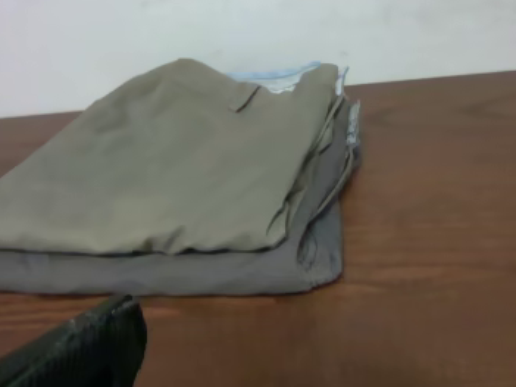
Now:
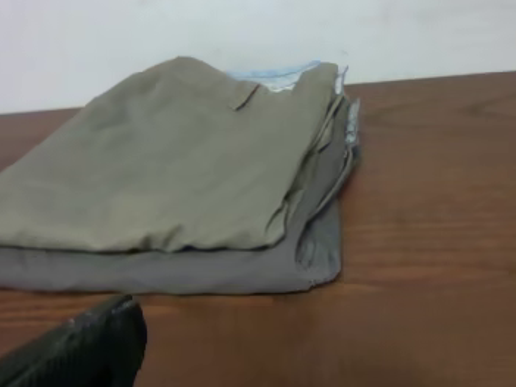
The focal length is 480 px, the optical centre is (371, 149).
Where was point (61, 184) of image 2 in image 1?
[62, 187]
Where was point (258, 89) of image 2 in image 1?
[258, 90]
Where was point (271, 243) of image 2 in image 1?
[272, 245]
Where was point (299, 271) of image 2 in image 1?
[300, 272]
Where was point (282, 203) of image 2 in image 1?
[283, 205]
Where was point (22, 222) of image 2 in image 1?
[25, 226]
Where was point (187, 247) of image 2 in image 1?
[189, 250]
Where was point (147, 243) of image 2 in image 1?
[149, 246]
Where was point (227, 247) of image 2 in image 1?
[228, 249]
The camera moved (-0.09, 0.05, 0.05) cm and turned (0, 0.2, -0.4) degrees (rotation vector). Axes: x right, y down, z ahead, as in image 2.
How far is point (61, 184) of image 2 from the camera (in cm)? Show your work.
Match in image 1: (62, 187)
Lens distortion: small
Corrected for the turn = (62, 187) rotated by (0, -0.2, 0.4) degrees = (59, 185)
Parallax in x = 59 - 61 = -2 px, too small to triangulate
Depth by eye ~ 34.8 cm
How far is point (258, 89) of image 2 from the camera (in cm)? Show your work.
Match in image 1: (258, 90)
Lens distortion: small
Corrected for the turn = (258, 90) rotated by (0, -0.2, 0.4) degrees = (257, 89)
Parallax in x = 257 - 258 = -1 px, too small to triangulate
Depth by eye ~ 48.9 cm
